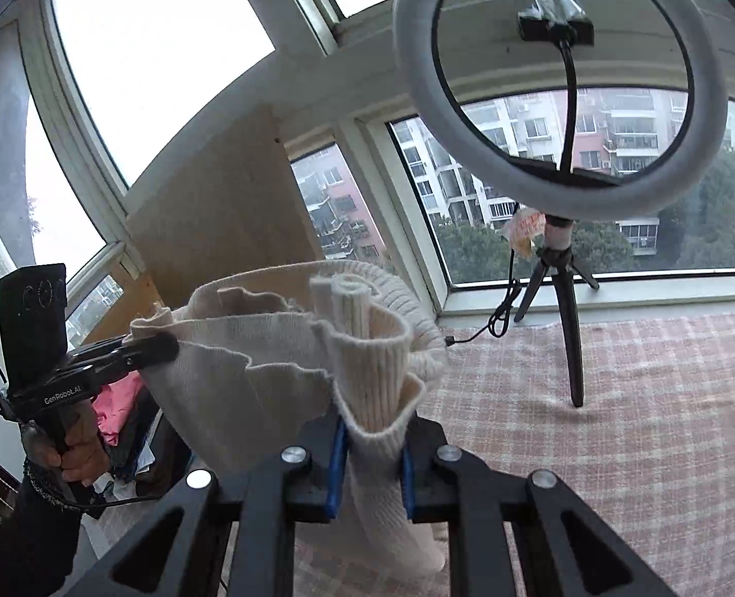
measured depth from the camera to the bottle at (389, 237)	No bottle in view.
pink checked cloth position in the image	(626, 405)
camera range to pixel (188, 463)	0.454 m.
